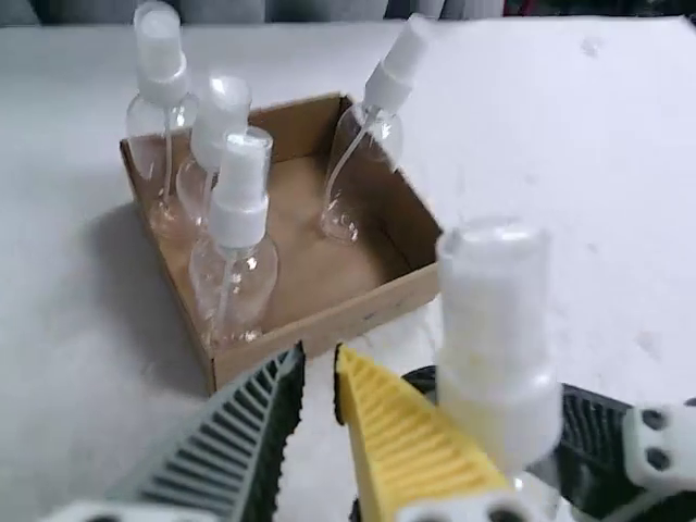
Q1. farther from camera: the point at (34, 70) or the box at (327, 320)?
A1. The point at (34, 70).

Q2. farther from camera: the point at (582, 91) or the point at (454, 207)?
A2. The point at (582, 91).

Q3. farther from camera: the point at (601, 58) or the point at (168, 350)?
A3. The point at (601, 58).

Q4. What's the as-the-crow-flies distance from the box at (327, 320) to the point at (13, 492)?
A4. 17.3 cm.

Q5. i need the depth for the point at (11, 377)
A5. 26.6 cm.

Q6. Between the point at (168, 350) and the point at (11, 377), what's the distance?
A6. 8.1 cm.

